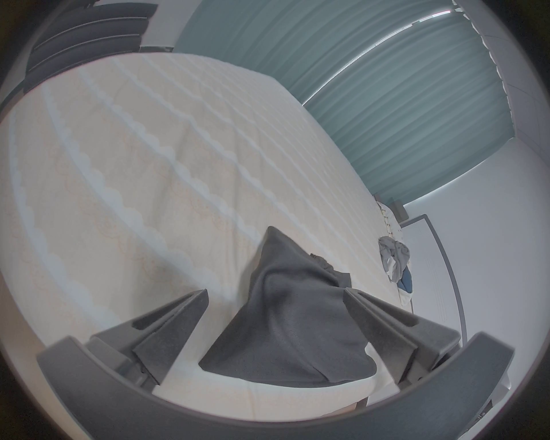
Determine the additional camera distance of pixel (283, 160) over pixel (175, 218). -> 19 centimeters
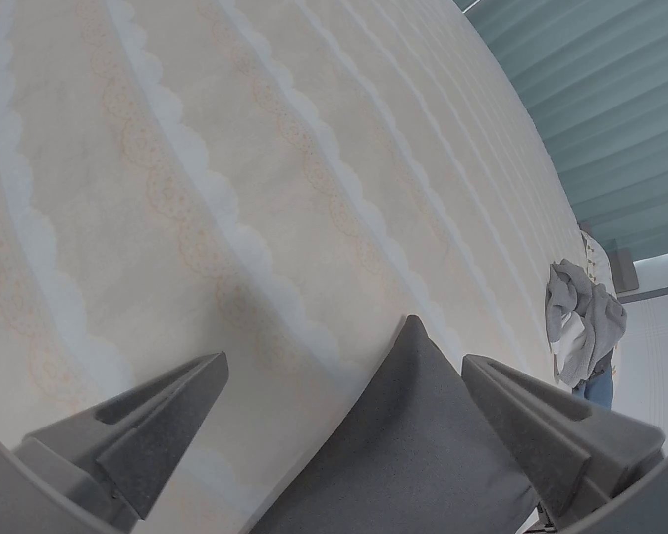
Determine the additional camera distance of pixel (399, 25) over pixel (175, 38). -> 15 centimeters
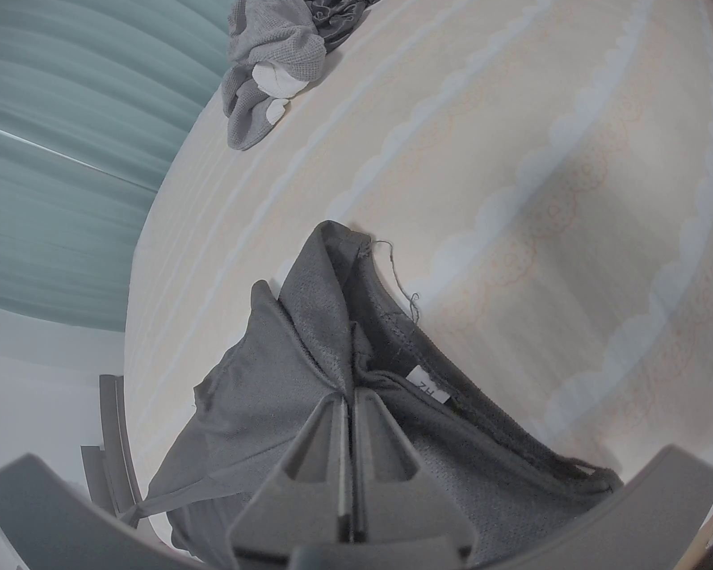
Determine the additional camera distance of pixel (261, 366) over pixel (450, 125). -> 3 centimeters
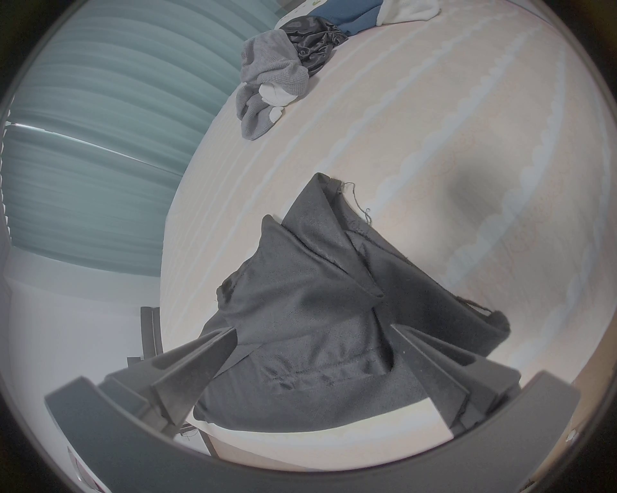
Determine the additional camera distance of pixel (176, 249) over pixel (270, 352). -> 41 centimeters
